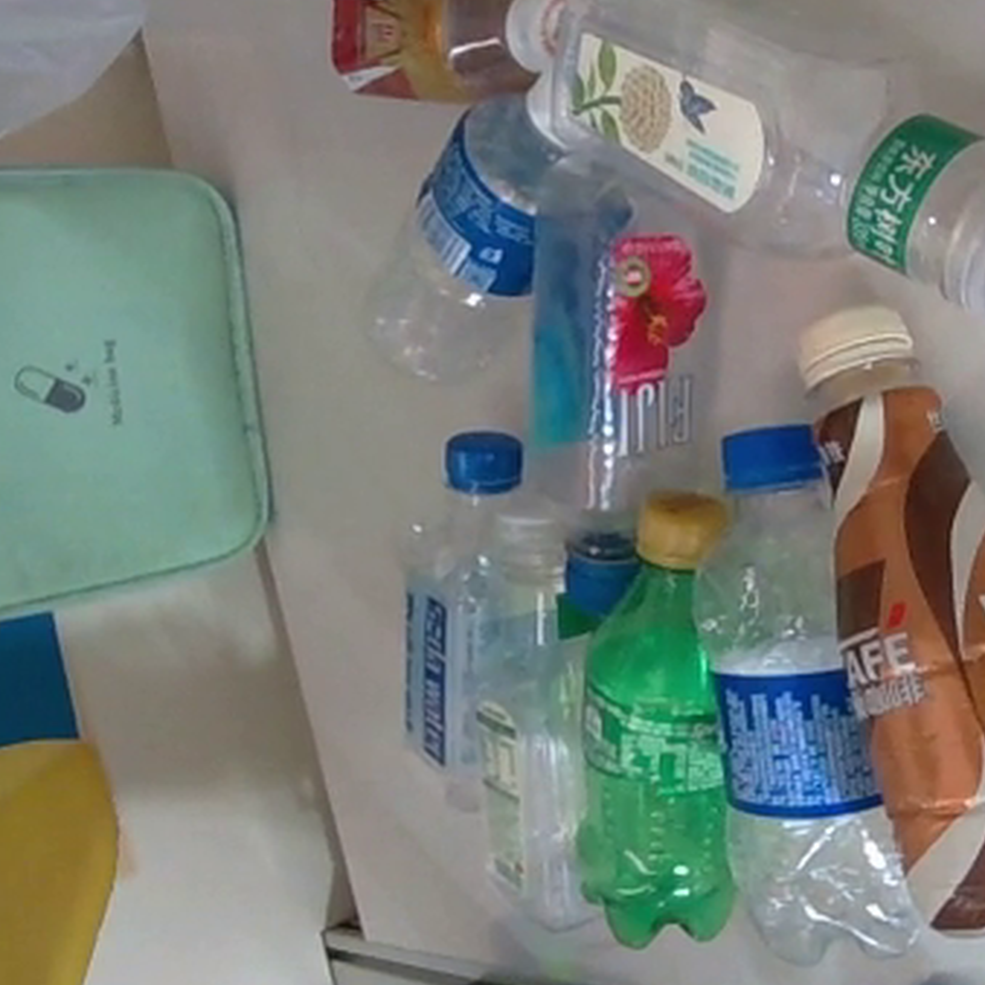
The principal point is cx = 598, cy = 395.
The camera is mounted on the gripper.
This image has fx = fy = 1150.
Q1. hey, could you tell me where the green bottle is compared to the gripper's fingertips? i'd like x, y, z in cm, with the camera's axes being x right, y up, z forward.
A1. [1.7, -11.5, 29.0]

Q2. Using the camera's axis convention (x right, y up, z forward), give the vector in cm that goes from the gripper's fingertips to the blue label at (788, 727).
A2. [5.2, -6.0, 22.9]

